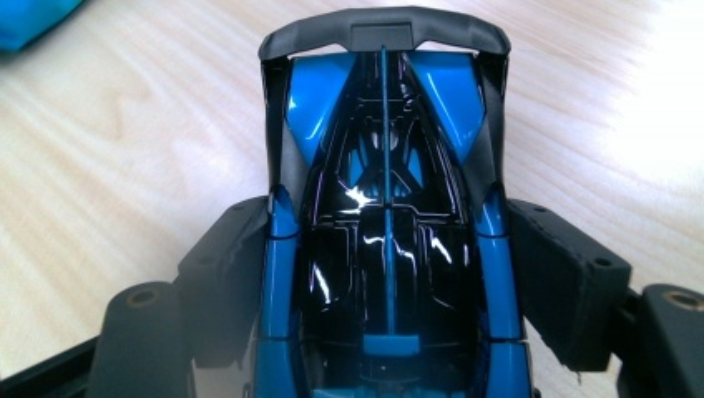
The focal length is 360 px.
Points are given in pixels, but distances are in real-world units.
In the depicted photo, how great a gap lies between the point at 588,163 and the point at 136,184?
0.584 ft

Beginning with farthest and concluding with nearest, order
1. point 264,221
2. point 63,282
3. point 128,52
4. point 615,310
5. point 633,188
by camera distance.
point 128,52 → point 633,188 → point 63,282 → point 264,221 → point 615,310

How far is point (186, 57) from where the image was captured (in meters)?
0.167

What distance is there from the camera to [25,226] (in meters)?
0.127

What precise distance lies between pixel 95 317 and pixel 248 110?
0.306ft

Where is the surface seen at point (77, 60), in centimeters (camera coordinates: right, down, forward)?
(-12.6, -6.4, 16.5)

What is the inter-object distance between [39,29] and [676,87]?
0.295 metres

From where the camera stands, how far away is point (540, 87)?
16.4cm

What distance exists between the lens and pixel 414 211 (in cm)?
7.9

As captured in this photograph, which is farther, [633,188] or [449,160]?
[633,188]

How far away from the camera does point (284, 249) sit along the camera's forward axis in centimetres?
8.1

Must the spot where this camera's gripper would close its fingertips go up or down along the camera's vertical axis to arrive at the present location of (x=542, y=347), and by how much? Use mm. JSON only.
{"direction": "down", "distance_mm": 40}

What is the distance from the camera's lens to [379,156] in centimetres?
8.7

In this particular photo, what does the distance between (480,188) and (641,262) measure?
0.088 metres

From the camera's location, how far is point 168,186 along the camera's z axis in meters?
0.136

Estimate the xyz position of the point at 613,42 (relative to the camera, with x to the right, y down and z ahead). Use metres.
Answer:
(0.131, -0.078, 0.179)

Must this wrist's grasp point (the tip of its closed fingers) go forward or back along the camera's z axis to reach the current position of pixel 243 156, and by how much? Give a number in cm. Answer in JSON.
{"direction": "forward", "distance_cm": 3.0}

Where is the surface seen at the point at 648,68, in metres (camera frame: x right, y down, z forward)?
(0.142, -0.062, 0.171)

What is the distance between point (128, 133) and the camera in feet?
0.481

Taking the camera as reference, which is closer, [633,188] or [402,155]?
[402,155]

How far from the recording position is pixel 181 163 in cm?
14.1

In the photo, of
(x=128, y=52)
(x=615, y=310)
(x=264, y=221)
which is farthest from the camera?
(x=128, y=52)

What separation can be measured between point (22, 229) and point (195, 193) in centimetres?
6.0

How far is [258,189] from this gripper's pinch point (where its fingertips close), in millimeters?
51

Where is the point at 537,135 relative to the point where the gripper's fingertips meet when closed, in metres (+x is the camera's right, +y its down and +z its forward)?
(0.069, -0.033, 0.039)

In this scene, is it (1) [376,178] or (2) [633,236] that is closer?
(1) [376,178]

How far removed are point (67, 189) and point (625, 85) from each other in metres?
0.241
